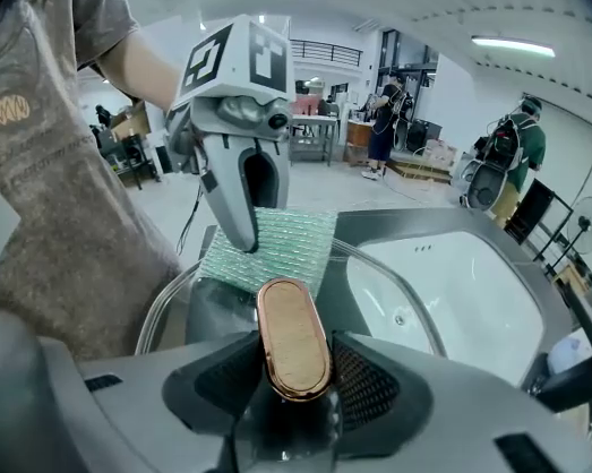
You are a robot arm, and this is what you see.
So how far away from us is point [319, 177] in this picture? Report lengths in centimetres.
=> About 253.3 centimetres from the camera.
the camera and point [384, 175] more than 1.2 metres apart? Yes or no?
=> yes
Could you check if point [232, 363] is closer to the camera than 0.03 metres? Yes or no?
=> no
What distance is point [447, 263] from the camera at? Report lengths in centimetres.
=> It's roughly 25.2 centimetres from the lens.
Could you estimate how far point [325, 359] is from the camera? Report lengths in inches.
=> Roughly 3.5 inches.
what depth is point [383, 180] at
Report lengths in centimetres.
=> Looks like 261.0 centimetres.
